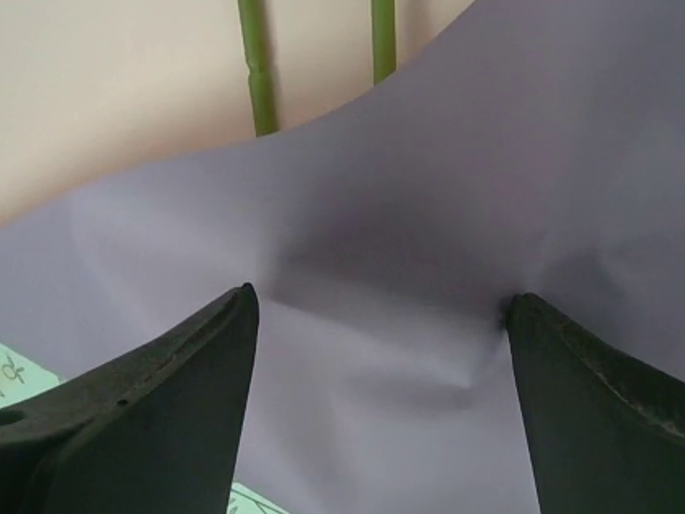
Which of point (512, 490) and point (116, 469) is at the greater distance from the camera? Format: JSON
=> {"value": "point (512, 490)"}
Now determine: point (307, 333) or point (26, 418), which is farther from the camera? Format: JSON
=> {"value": "point (307, 333)"}
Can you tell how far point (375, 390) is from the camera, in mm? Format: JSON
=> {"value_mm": 170}
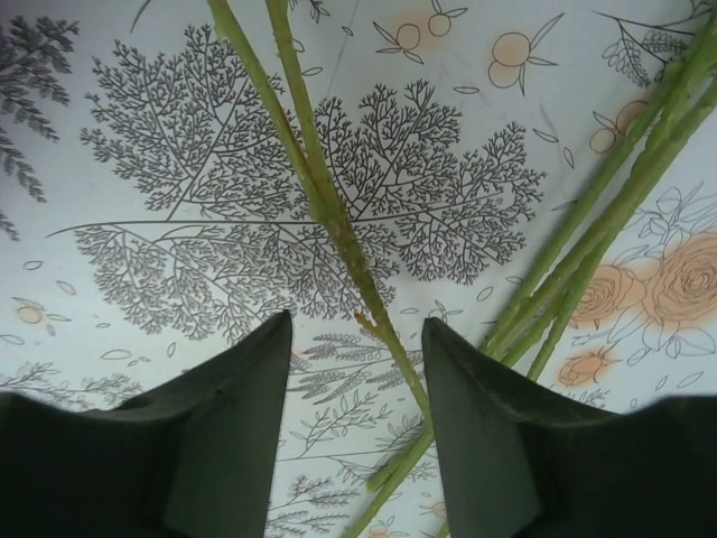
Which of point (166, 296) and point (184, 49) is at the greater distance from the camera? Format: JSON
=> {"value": "point (166, 296)"}
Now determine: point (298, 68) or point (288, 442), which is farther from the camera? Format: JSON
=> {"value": "point (288, 442)"}
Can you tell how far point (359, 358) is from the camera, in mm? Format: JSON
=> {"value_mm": 178}
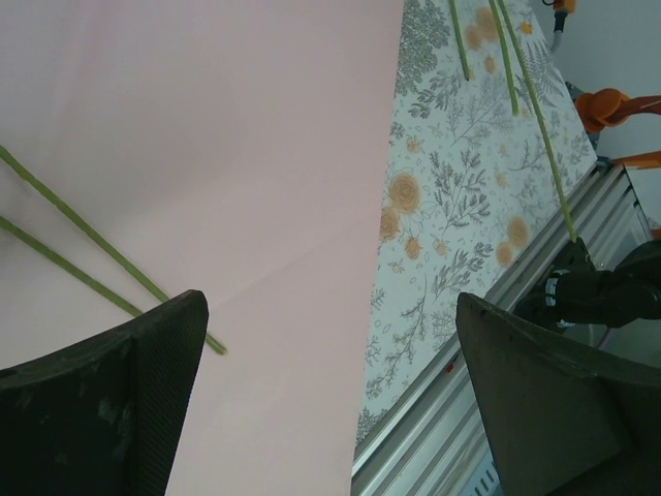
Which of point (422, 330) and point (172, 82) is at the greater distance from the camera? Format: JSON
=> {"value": "point (422, 330)"}
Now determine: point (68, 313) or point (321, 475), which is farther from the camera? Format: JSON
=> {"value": "point (321, 475)"}
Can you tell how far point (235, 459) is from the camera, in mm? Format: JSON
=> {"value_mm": 288}
